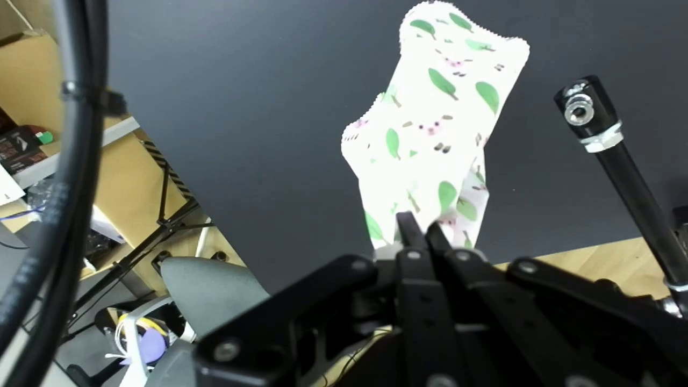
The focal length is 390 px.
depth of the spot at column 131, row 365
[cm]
160.1
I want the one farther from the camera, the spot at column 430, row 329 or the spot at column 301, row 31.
spot at column 301, row 31
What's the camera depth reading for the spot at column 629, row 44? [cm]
44.0
